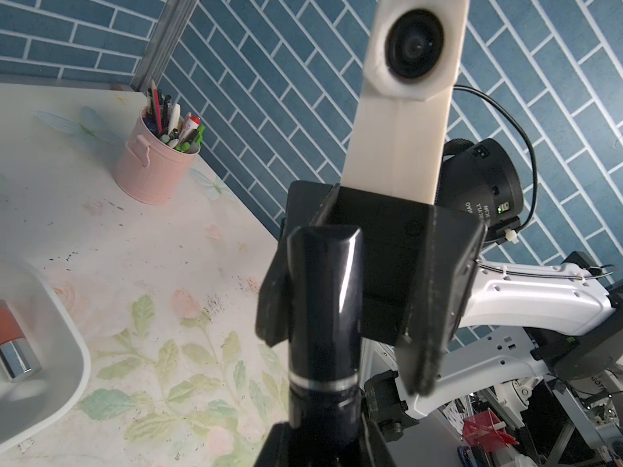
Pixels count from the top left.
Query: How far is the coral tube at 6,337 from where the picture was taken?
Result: The camera is 28.2 cm from the coral tube at 6,337.
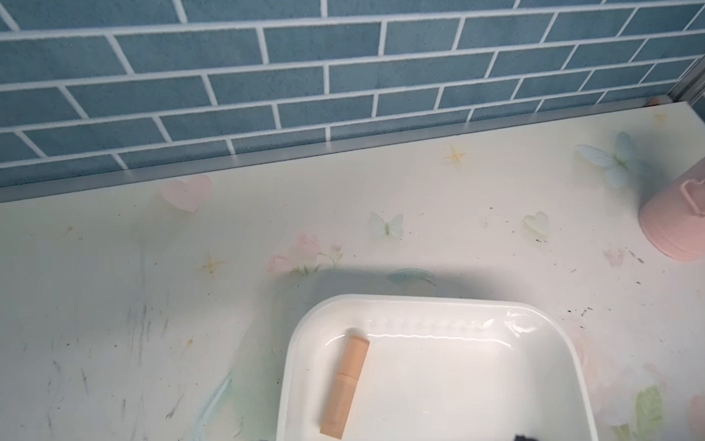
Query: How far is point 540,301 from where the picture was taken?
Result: The camera is 34.8 cm from point 540,301.
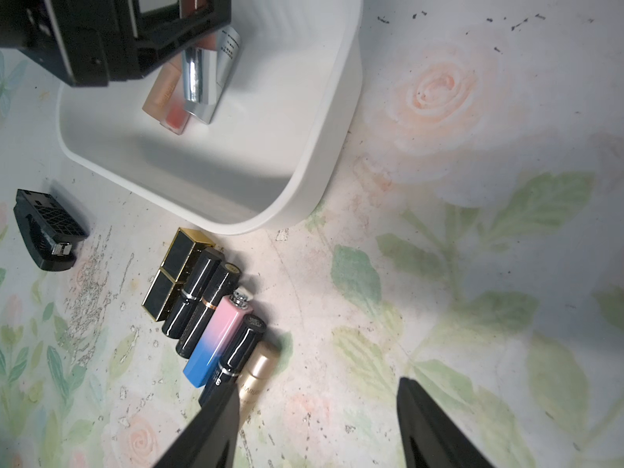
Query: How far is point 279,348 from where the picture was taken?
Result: The camera is 20.0 cm from point 279,348.
